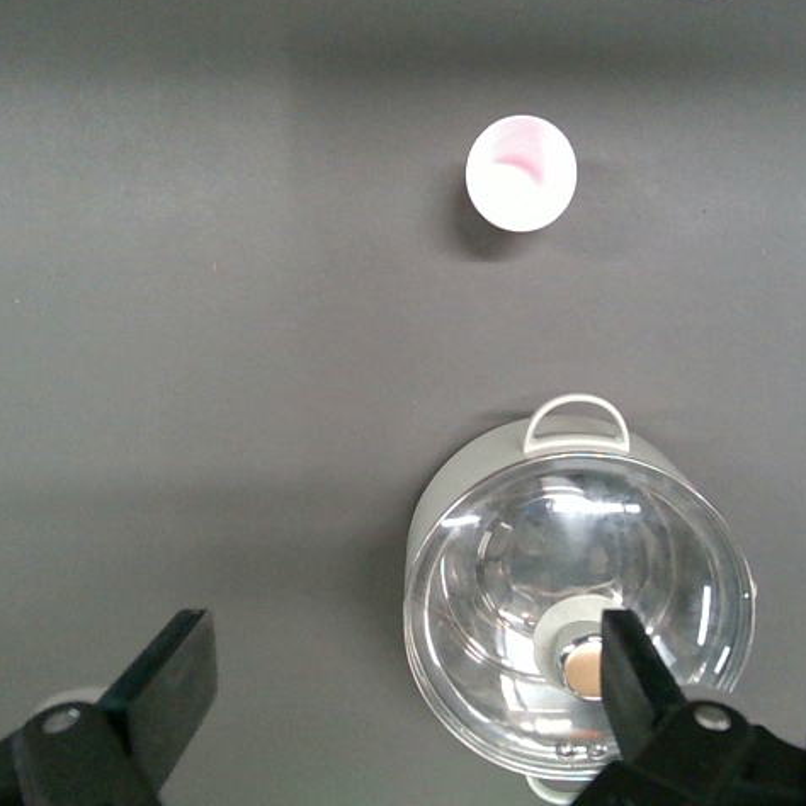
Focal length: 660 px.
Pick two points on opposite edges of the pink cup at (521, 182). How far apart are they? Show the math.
Actual size ≈ 7.9 cm
Endpoints: (521, 116), (521, 232)
Apparent size = 232 − 116 = 116 px
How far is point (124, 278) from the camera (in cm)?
54.5
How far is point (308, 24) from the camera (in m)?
0.515
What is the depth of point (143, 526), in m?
0.579
